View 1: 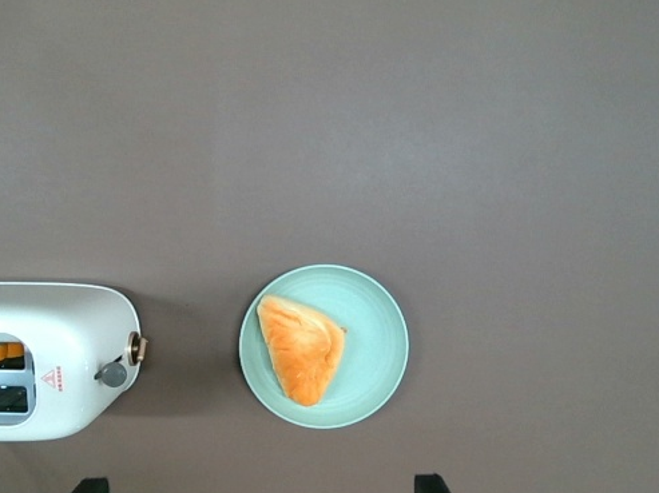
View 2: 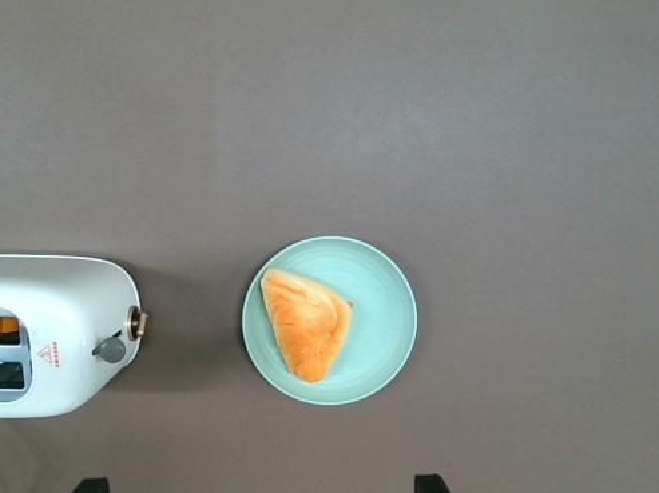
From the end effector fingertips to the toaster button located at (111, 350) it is 359 mm.
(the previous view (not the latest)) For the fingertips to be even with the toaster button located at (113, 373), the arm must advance 330 mm.
